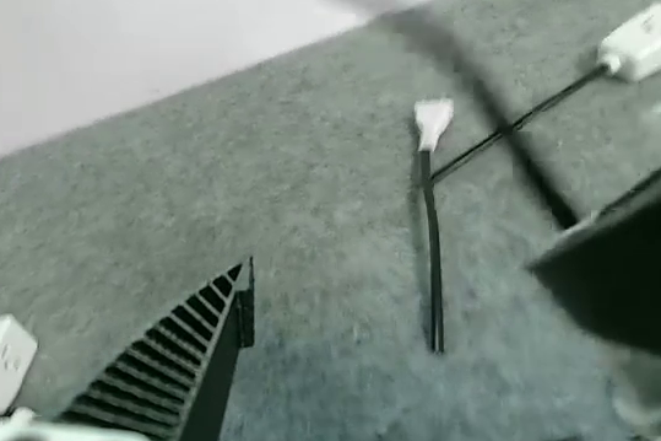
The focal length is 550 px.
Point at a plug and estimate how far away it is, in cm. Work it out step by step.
Pixel: (635, 49)
Opposite edges: (626, 22), (658, 71)
Span in pixels = √((658 − 626)² + (71 − 22)²) = 59 px
True span ≈ 3.4 cm
Distance from the camera = focal length × true span / span in pixels = 550 × 3.4 / 59 = 31.7 cm
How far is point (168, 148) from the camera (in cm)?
43.0
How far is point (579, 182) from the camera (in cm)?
28.1
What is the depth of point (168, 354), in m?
0.098
